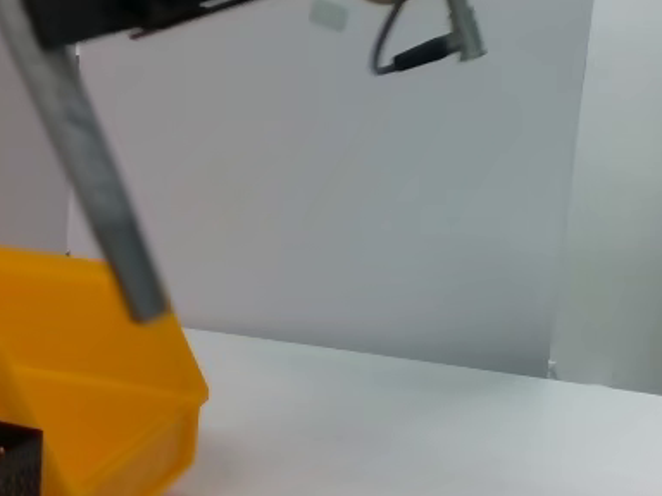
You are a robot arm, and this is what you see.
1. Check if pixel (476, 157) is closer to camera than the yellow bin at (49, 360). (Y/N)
N
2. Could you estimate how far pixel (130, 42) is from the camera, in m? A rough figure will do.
Looks like 0.83 m.
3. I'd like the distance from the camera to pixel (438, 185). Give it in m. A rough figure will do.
Approximately 0.82 m.
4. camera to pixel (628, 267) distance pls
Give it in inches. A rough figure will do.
It's roughly 92 in from the lens.
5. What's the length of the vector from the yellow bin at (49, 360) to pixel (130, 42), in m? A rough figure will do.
The distance is about 0.35 m.
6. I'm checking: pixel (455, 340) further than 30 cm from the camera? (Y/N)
Y
